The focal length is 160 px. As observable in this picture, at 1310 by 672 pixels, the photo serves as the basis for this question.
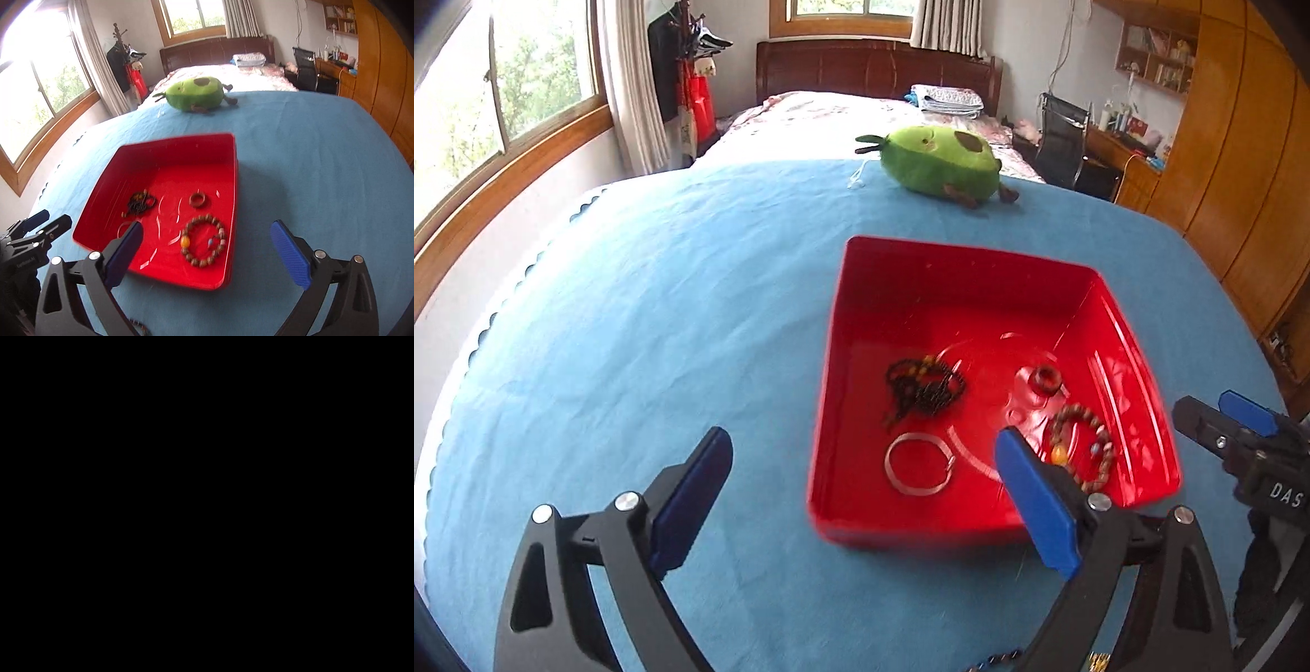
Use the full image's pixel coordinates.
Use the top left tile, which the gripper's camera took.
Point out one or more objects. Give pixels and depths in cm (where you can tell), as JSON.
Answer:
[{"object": "wooden bead bracelet", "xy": [203, 241]}, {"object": "brown ring", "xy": [197, 200]}, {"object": "green avocado plush", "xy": [195, 94], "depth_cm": 41.4}]

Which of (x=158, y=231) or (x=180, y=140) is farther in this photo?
(x=180, y=140)

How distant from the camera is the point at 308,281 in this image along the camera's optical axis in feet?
0.17

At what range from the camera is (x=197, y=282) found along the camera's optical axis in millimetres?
177

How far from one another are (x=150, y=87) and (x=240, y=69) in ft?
4.75

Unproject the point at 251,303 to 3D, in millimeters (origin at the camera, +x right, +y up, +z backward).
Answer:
(55, -159, -147)

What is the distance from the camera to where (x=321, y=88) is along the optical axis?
1.36 meters

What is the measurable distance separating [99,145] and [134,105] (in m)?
1.91

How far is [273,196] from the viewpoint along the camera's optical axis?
23.8cm

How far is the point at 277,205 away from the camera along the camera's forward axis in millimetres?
228

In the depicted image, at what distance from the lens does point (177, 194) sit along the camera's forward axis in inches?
11.07

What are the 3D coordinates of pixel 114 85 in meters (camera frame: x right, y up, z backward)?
(-1.161, 1.149, -1.499)

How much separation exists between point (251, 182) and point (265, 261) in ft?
0.44

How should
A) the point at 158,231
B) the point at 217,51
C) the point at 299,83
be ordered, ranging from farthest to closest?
the point at 217,51
the point at 299,83
the point at 158,231

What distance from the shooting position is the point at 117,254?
0.07m

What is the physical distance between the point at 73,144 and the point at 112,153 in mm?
472

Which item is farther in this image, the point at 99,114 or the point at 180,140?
the point at 99,114

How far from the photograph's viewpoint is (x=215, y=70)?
1.81 metres
